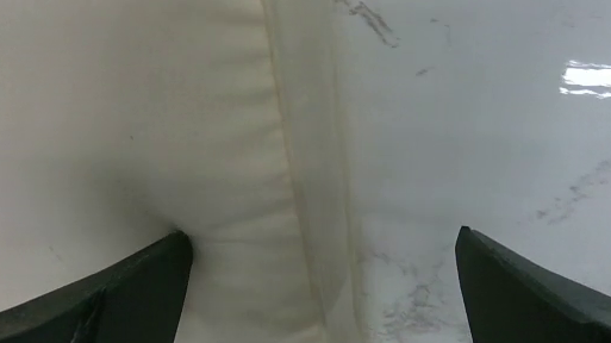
Sideways adjustment for the pillow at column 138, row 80 in cm? Tell me briefly.
Answer: Probably 6.4 centimetres left.
Determine if the end effector, advanced 6.4 centimetres along its pointing direction, would still be short of the pillow. (Y/N)
Answer: N
